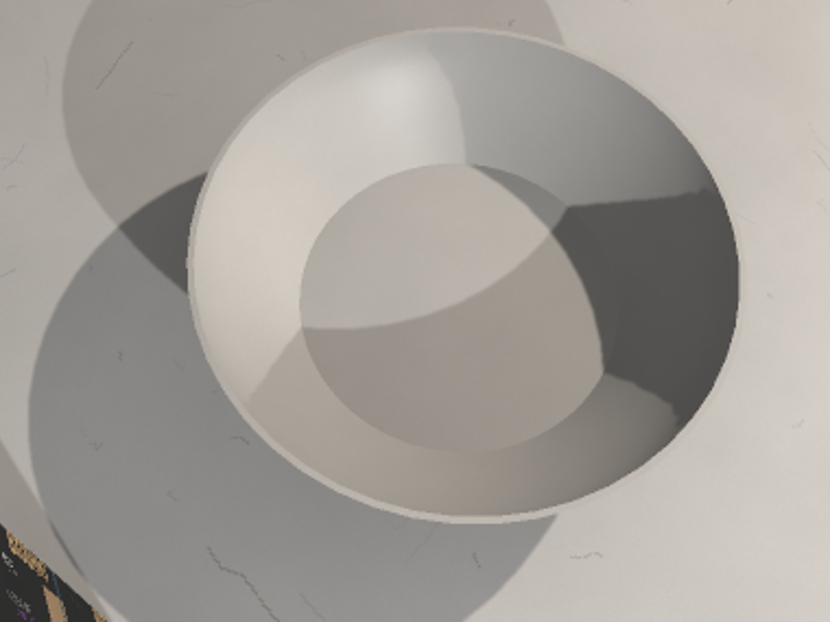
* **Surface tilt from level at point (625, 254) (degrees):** 42°
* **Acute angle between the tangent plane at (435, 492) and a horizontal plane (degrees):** 50°
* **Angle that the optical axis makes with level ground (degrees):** 65°
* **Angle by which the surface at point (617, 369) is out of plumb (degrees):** 50°
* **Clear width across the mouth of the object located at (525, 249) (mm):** 139 mm
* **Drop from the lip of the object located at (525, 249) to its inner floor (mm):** 31 mm
